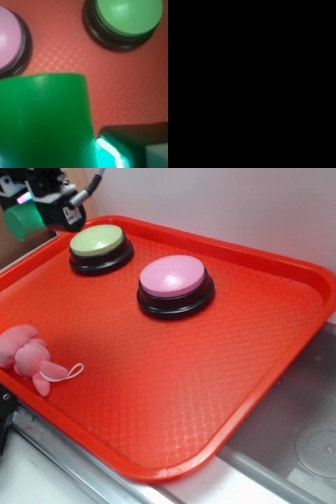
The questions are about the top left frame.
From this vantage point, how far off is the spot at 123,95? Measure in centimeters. 21.0
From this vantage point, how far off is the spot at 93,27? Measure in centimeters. 19.5
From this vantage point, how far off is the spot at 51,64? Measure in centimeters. 19.4
